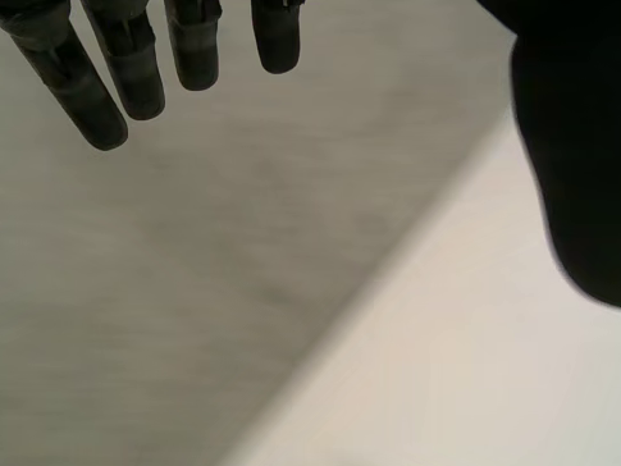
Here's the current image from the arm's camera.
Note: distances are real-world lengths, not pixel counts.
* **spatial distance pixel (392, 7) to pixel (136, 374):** 64 centimeters.
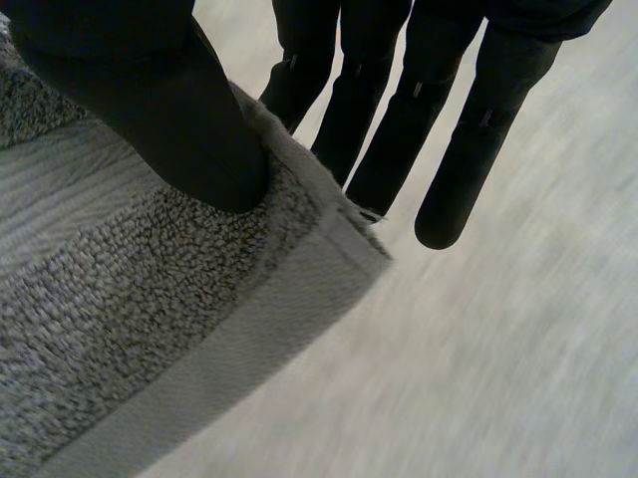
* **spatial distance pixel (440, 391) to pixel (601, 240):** 33 centimeters.
